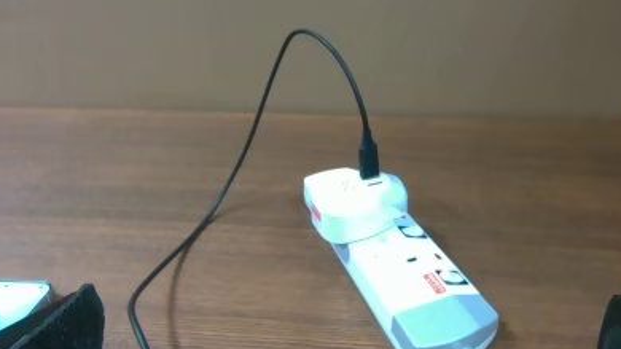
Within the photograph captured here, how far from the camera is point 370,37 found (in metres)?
0.599

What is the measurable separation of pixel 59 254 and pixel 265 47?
0.323m

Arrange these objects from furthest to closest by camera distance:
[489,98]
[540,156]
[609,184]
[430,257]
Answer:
[489,98] → [540,156] → [609,184] → [430,257]

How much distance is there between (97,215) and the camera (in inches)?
18.53

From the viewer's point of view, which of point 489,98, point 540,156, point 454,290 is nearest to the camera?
point 454,290

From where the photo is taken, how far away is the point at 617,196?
0.462m

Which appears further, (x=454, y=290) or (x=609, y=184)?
(x=609, y=184)

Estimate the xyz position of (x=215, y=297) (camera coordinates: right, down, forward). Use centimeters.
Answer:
(-6.5, 8.5, 37.8)

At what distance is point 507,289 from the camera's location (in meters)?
0.368

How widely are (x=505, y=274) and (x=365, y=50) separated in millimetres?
328

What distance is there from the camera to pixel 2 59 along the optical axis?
675 millimetres

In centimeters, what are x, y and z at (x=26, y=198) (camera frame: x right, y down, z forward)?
(-26.2, 2.1, 50.3)

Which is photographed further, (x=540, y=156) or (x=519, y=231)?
(x=540, y=156)

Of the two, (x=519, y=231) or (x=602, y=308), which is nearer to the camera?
(x=602, y=308)

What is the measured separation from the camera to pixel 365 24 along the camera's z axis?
0.592 m

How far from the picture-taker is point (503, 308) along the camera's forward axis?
35.2cm

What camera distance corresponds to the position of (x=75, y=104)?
695 millimetres

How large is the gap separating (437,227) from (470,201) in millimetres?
52

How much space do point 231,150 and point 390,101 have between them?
0.208m

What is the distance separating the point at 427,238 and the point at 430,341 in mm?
106

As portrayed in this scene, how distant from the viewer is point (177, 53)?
640 millimetres

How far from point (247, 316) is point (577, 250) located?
257mm

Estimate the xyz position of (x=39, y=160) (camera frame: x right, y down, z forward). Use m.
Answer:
(-0.286, -0.017, 0.569)
